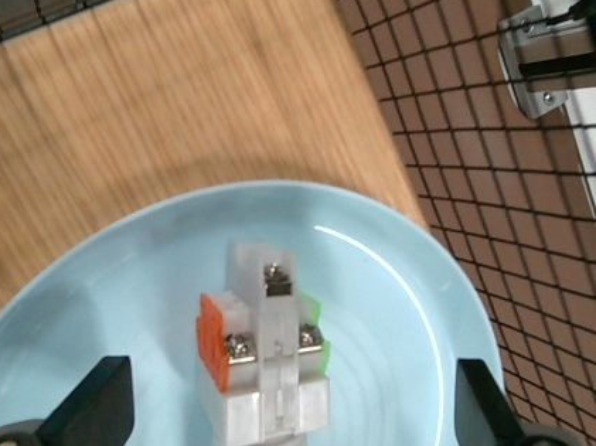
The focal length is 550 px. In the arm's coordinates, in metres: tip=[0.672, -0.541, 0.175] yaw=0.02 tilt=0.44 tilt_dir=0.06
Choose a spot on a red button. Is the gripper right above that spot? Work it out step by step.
Red button: pixel (211, 341)
Spot straight below the gripper: (294, 389)
Gap right in the picture ≈ -0.024 m
Gap up in the picture ≈ 0.019 m
Picture right, in the arm's axes = (cos(yaw), sin(yaw)) = (cos(0.02), sin(0.02)) = (1.000, 0.020)
Picture up, in the arm's axes = (-sin(yaw), cos(yaw)) = (-0.020, 1.000)
Move = gap right · picture right + gap up · picture up = -0.024 · (1.000, 0.020) + 0.019 · (-0.020, 1.000) = (-0.024, 0.019) m
Goal = tip + move = (0.672, -0.541) + (-0.024, 0.019) = (0.648, -0.522) m
Distance to move = √((-0.024)² + 0.019²) = 0.031 m
Lined up (within 0.02 m)? 0.031 ≥ 0.02, so no
